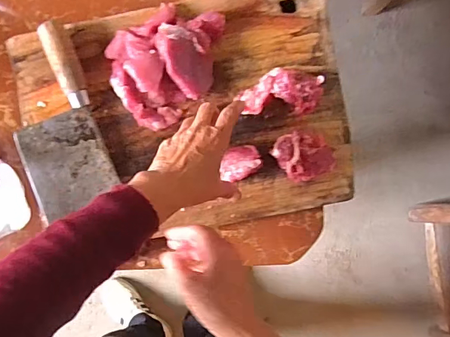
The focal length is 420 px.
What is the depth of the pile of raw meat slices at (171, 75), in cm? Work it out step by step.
Endpoints: (165, 4), (164, 130)
Actual size ~ 14.6 cm
Size in the image = sqrt((165 - 164)**2 + (130 - 4)**2) = 126 px
Depth = focal length * actual size / size in the image = 420 * 14.6 / 126 = 48.7 cm
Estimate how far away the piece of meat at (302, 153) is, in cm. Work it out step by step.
Endpoints: (270, 154), (334, 154)
Actual size ~ 7.5 cm
Size in the image = 334 - 270 = 64 px
Depth = focal length * actual size / size in the image = 420 * 7.5 / 64 = 49.2 cm
